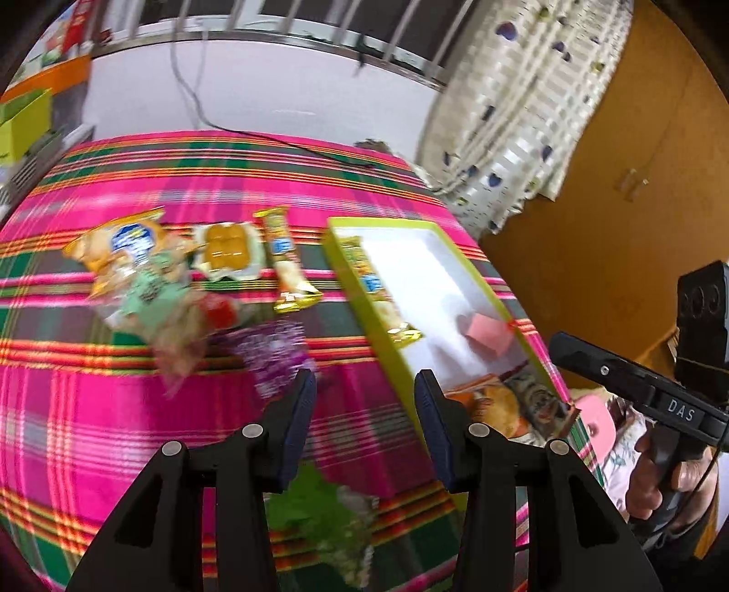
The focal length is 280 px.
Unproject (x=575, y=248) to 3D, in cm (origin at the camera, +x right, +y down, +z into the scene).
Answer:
(72.6, -19.4, 73.5)

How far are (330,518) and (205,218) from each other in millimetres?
289

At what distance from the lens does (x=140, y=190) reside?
0.246 meters

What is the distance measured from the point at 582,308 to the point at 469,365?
0.794m

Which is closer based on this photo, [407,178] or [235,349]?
[235,349]

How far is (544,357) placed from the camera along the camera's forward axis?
1.006ft

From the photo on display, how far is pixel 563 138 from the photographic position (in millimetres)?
635

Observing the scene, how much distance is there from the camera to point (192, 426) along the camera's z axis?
0.140 meters

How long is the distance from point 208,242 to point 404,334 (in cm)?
18.6

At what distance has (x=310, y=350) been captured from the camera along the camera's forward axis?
207mm

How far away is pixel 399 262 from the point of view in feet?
1.014

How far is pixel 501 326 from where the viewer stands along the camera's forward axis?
239 mm

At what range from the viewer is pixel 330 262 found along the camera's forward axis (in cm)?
27.5

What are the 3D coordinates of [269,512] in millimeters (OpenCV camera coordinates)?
(-46, 103, 105)

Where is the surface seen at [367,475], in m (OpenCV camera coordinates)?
(0.004, 0.113, 0.161)

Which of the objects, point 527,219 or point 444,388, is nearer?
point 444,388

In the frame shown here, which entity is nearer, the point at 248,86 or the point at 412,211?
the point at 412,211

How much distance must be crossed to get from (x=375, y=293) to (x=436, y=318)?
0.256ft

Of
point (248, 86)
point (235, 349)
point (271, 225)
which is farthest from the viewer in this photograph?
point (248, 86)

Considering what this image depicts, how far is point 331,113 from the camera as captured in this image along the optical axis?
0.626 metres

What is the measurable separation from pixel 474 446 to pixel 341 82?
2.625 feet

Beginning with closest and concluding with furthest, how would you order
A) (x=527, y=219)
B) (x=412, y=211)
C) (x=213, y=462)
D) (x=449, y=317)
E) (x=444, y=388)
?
(x=213, y=462), (x=444, y=388), (x=449, y=317), (x=412, y=211), (x=527, y=219)

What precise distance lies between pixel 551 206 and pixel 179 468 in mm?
1122
